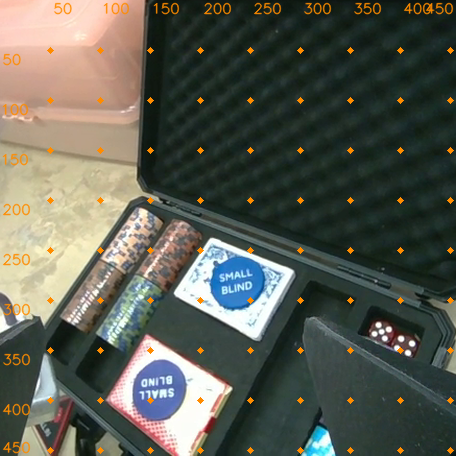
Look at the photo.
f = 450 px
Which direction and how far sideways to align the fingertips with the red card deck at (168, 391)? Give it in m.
Left 0.007 m
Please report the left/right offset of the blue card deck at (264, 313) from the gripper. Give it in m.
Right 0.072 m
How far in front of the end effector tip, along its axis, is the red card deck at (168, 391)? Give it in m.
Approx. 0.088 m
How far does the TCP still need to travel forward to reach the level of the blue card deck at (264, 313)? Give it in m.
Approx. 0.134 m
